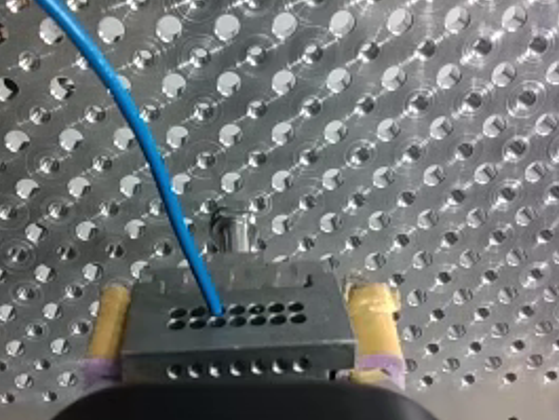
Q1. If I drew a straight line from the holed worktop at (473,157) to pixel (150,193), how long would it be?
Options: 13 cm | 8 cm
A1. 13 cm

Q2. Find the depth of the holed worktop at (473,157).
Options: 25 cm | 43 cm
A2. 25 cm

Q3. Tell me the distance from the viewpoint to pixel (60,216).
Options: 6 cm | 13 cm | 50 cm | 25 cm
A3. 25 cm

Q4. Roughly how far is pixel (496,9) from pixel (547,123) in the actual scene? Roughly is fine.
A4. 5 cm.

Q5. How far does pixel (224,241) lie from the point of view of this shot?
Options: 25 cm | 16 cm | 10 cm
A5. 25 cm

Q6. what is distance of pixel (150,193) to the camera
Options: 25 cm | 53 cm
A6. 25 cm

